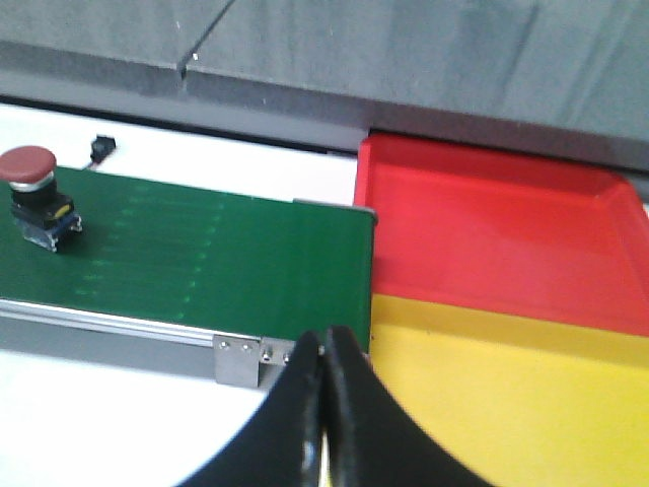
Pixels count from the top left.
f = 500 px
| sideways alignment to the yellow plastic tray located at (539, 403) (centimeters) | right: 17 |
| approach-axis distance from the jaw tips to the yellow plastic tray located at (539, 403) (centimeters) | 24 |
